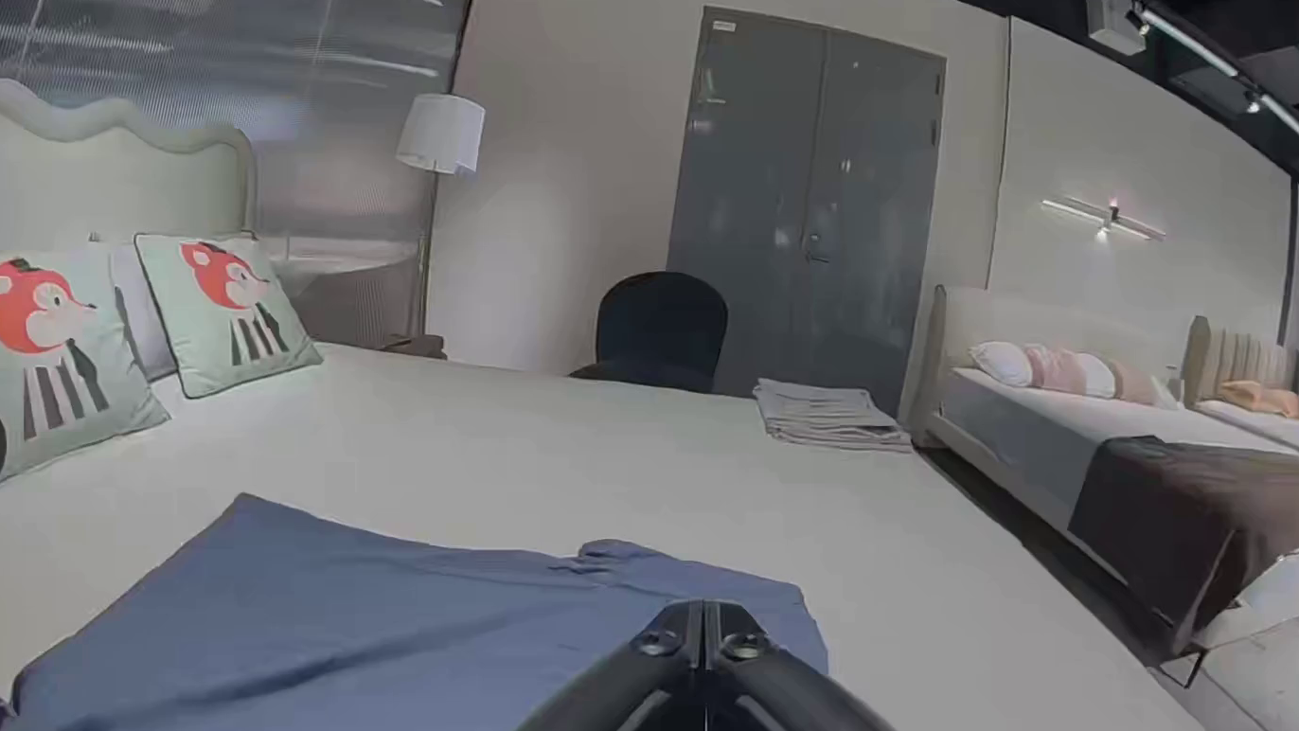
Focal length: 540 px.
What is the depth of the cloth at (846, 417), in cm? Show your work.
True size ≈ 30.1 cm
Edges: (760, 408), (898, 423)
Apparent size = √((898 - 760)² + (423 - 408)²) = 139 px
Distance = focal length · true size / apparent size = 540 · 30.1 / 139 = 116.9 cm
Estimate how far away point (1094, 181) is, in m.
2.800
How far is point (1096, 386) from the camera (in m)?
2.425
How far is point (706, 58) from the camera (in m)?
2.599
